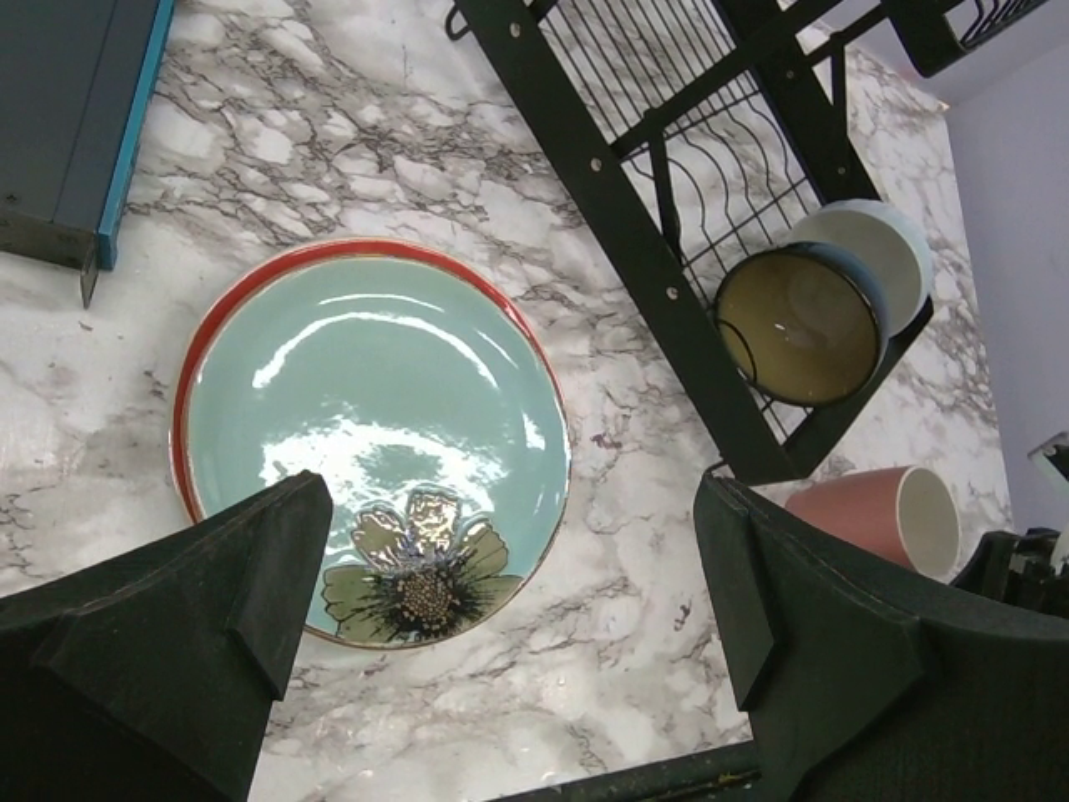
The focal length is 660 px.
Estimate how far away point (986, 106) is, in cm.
84.4
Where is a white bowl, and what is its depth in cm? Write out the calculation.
Location: (871, 229)
Edges: (825, 206), (924, 299)
Apparent span = √((924 - 825)² + (299 - 206)²) = 136 px
Real span ≈ 10.1 cm
Depth = focal length × real span / apparent span = 660 × 10.1 / 136 = 49.0 cm
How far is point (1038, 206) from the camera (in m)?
0.78
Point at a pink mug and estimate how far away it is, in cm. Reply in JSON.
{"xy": [896, 513], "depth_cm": 44.1}
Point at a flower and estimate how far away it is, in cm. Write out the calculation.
Location: (428, 580)
Edges: (326, 610), (494, 532)
Apparent span = √((494 - 326)² + (610 - 532)²) = 185 px
Real span ≈ 9.6 cm
Depth = focal length × real span / apparent span = 660 × 9.6 / 185 = 34.2 cm
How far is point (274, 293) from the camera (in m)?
0.31
